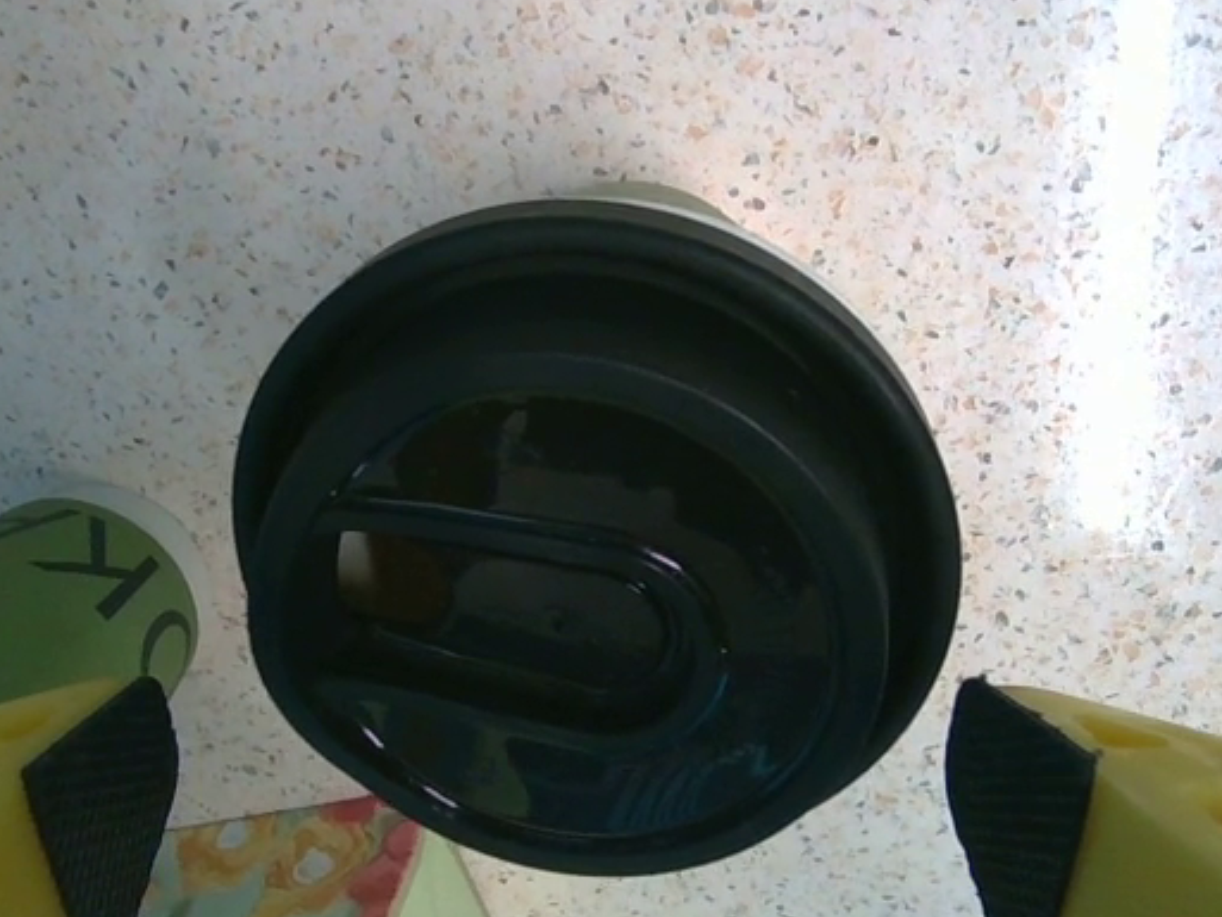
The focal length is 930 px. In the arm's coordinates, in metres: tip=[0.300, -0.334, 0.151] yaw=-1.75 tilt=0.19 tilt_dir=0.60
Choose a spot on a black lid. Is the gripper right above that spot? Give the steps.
Black lid: pixel (596, 527)
Spot straight below the gripper: (577, 638)
Gap right in the picture ≈ 0.002 m
Gap up in the picture ≈ 0.016 m
Picture right, in the arm's axes = (cos(yaw), sin(yaw)) = (cos(-1.75), sin(-1.75)) = (-0.178, -0.984)
Picture up, in the arm's axes = (-sin(yaw), cos(yaw)) = (0.984, -0.178)
Move = gap right * picture right + gap up * picture up = 0.002 * (-0.178, -0.984) + 0.016 * (0.984, -0.178) = (0.015, -0.005) m
Goal = tip + move = (0.300, -0.334) + (0.015, -0.005) = (0.315, -0.339) m
Distance to move = sqrt(0.015^2 + (-0.005)^2) = 0.016 m
Lined up (within 0.02 m)? 0.016 < 0.02, so yes
